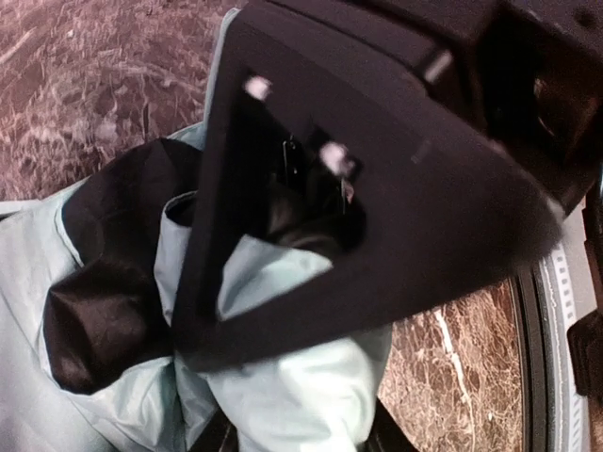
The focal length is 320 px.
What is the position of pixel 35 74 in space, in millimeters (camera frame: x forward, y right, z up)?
(113, -129, 76)

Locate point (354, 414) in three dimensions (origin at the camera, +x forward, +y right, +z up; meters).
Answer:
(0.060, 0.013, -0.040)

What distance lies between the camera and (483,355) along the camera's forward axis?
0.530 feet

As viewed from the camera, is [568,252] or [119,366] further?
[568,252]

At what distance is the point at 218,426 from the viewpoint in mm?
66

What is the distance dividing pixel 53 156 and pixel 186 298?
0.097 m

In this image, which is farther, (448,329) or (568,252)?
(568,252)

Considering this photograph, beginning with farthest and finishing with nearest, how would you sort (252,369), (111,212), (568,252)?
(568,252)
(111,212)
(252,369)

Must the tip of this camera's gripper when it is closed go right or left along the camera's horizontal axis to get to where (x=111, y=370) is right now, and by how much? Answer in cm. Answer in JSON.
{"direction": "left", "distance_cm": 5.6}

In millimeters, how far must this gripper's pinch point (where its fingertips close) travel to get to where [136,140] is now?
120

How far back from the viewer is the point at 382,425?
65 mm

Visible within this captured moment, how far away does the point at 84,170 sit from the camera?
11.2 cm

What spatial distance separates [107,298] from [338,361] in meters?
0.065

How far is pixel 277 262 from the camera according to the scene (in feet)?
0.214

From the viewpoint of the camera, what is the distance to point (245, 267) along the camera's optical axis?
0.221 ft

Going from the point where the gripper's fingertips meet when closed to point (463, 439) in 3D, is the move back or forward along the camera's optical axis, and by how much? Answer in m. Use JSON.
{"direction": "forward", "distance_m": 0.046}

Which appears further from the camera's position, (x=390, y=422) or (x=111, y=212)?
(x=111, y=212)

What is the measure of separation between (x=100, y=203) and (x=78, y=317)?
3.6cm

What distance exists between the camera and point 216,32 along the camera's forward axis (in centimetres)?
16.2

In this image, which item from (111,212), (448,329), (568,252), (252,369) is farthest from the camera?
(568,252)

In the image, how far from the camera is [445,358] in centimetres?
15.0

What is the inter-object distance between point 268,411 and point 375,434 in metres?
0.026

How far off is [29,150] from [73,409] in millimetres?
105

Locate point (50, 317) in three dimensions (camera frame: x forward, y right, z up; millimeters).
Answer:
(73, -71, -26)

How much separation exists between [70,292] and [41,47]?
5.58 inches

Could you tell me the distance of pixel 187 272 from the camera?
7.0 cm

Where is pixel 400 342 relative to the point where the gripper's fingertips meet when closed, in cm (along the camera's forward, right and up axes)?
(5.0, 4.9, -0.1)
